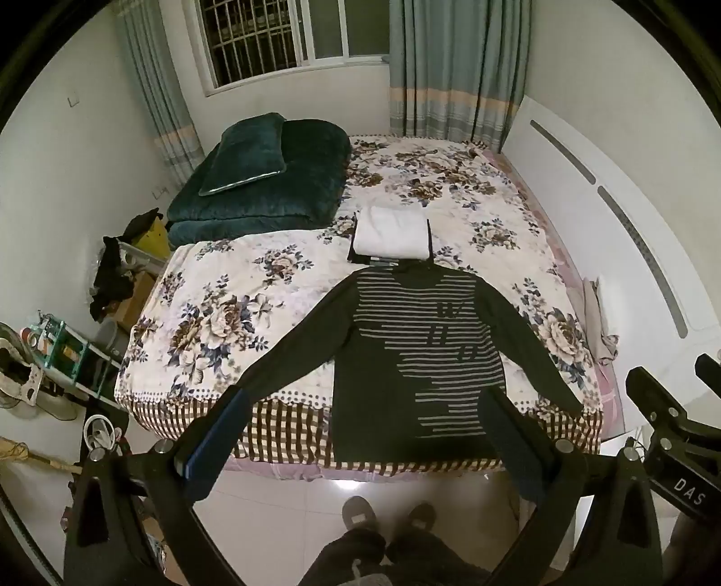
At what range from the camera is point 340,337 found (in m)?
0.773

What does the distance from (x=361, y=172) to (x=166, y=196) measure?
175.0 cm

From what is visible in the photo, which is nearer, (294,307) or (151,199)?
(294,307)

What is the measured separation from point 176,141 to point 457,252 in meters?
2.117

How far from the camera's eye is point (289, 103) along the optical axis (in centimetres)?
146.9

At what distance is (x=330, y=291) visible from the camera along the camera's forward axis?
0.872 m

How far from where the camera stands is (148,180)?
150.3cm

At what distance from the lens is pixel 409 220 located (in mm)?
908

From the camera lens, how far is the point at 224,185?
97.5 centimetres

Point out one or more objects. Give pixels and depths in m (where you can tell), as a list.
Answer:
- folded green quilt (288, 189): 0.992 m
- bed (253, 288): 0.896 m
- green pillow (245, 153): 1.016 m
- white headboard (586, 235): 0.853 m
- barred window (270, 35)

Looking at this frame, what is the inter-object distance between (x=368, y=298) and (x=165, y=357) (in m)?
0.740

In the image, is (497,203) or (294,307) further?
(497,203)

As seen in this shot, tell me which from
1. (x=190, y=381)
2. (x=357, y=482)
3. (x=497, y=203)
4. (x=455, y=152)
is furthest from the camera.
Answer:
(x=455, y=152)

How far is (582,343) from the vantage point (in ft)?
2.368

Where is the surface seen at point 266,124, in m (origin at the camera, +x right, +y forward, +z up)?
(-0.512, 1.136, 0.936)

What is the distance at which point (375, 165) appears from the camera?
1276 mm

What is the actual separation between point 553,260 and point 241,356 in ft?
3.924

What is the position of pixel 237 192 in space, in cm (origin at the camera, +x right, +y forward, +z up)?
(-53.7, 100.4, 47.4)
